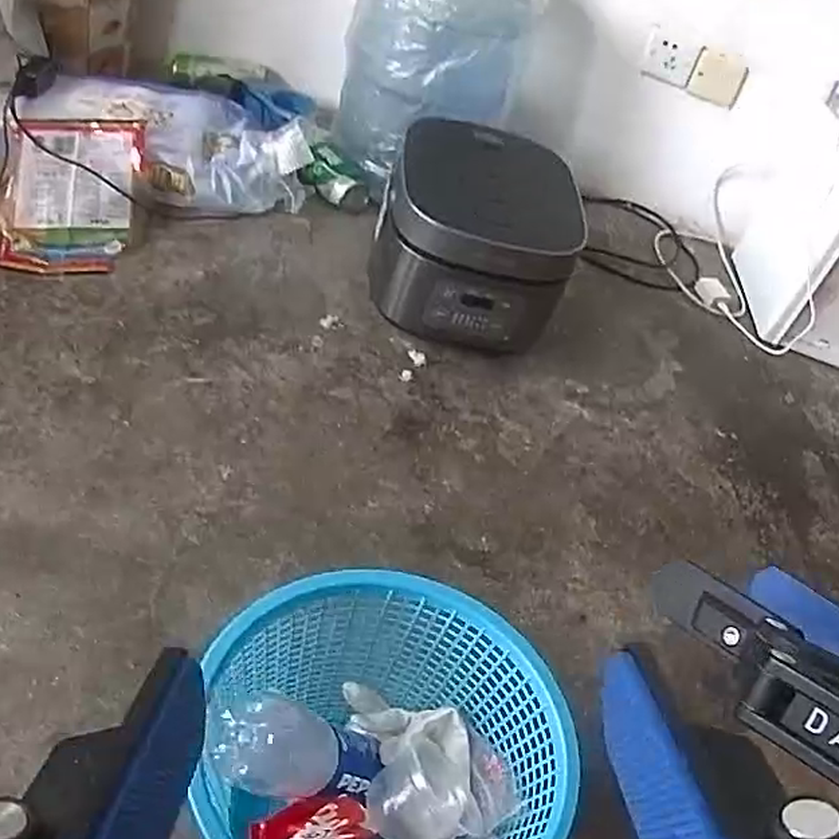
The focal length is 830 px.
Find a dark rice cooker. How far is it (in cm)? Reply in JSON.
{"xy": [481, 232], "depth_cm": 90.5}
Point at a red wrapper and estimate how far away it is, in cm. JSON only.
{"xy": [317, 838], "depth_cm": 50.0}
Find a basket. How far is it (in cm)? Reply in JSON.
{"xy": [414, 638], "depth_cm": 59.7}
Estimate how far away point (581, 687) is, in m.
0.798
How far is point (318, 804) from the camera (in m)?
0.535
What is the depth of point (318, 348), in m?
0.999
